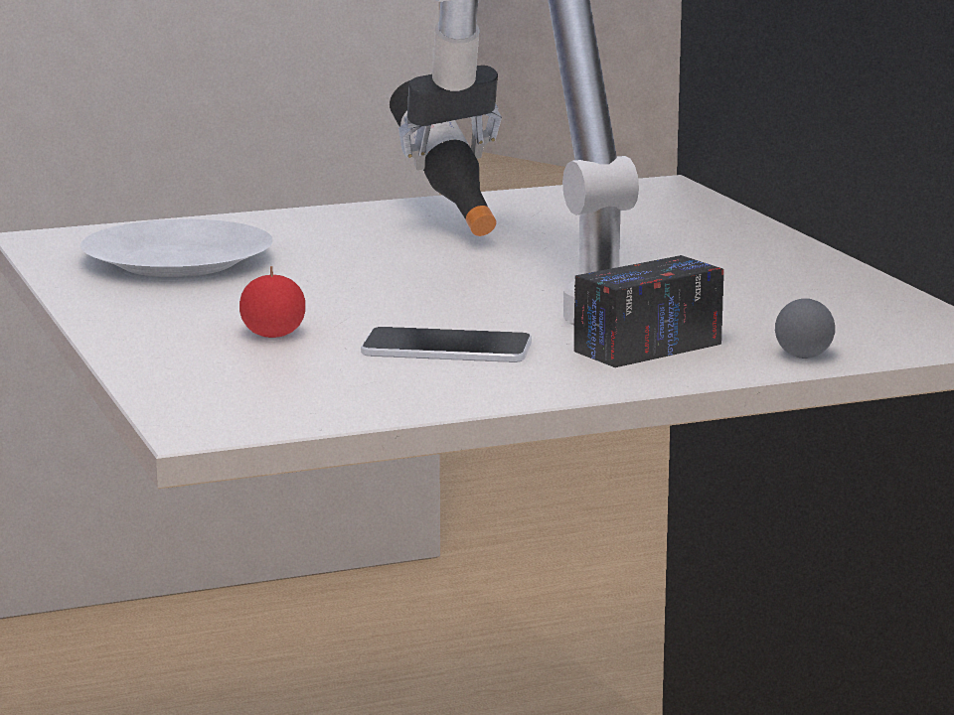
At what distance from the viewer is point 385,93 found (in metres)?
3.625

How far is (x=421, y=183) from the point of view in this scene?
3.688m

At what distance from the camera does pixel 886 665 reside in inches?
104.26

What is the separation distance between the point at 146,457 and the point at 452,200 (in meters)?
0.739

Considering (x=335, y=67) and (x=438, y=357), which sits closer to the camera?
(x=438, y=357)

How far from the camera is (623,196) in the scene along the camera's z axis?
7.651 feet

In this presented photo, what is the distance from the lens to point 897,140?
250.9 cm

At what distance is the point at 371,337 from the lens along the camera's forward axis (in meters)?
2.302

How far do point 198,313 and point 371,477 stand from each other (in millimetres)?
1412

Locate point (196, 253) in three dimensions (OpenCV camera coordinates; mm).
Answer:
(-308, -114, 2620)

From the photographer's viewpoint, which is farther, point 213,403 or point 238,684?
point 238,684

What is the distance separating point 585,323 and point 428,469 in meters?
1.595

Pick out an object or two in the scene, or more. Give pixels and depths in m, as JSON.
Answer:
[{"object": "ball", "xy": [805, 328], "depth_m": 2.233}, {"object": "plate", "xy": [176, 246], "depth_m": 2.649}]

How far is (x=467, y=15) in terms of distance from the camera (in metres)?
2.549

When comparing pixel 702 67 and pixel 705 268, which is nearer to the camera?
pixel 705 268

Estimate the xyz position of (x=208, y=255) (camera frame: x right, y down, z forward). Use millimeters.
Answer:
(-294, -112, 2612)

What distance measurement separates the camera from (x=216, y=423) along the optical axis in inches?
81.84

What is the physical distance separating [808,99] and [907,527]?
0.495 metres
